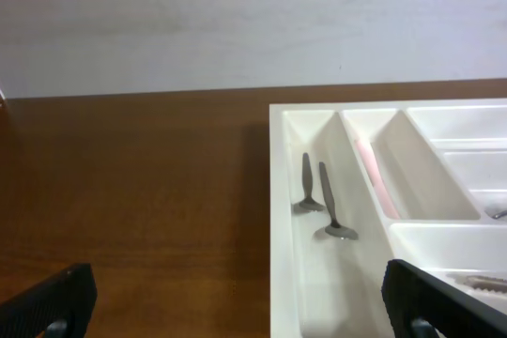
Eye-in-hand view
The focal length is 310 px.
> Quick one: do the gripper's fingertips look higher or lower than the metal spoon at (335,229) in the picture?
lower
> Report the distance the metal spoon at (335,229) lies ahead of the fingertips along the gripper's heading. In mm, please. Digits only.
173
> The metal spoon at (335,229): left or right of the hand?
right
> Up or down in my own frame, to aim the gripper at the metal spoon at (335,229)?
down
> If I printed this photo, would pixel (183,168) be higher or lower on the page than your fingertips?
higher
